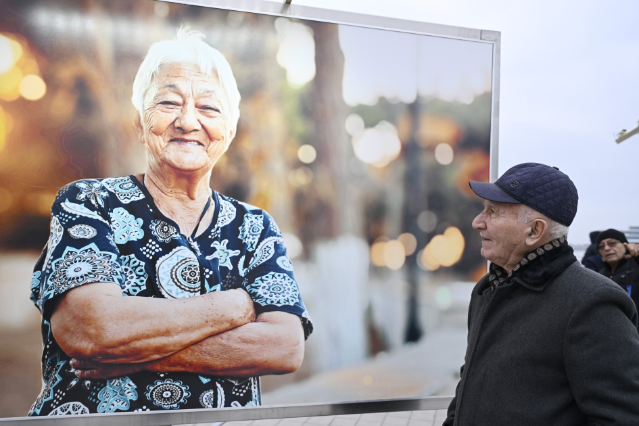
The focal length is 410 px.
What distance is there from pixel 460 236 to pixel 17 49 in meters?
2.65

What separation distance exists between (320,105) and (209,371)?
158 cm

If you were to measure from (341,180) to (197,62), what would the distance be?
103cm

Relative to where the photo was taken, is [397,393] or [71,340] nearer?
[71,340]

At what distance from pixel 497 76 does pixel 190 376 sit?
2.56 metres

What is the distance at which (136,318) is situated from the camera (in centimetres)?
201

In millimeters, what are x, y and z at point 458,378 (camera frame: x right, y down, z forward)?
(865, 1026, 2520)

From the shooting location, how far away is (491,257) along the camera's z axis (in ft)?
4.62

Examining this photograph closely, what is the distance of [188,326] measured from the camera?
2062mm

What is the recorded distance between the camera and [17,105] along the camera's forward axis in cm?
204

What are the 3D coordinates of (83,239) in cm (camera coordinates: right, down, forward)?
(-118, 13, 203)

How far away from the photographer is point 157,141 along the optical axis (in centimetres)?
217

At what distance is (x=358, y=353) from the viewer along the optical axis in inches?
93.8

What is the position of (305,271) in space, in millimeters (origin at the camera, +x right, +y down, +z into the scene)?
(-77, 333, 2311)

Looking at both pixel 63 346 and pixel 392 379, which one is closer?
pixel 63 346

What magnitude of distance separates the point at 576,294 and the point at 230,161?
173cm

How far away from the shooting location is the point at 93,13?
6.97ft

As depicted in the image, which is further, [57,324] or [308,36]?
[308,36]

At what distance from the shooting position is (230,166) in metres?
2.26

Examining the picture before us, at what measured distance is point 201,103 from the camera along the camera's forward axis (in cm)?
221

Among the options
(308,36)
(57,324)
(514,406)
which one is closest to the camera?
(514,406)

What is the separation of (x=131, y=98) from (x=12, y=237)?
2.97 feet

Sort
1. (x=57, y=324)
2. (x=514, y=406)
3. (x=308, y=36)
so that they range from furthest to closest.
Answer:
(x=308, y=36) → (x=57, y=324) → (x=514, y=406)
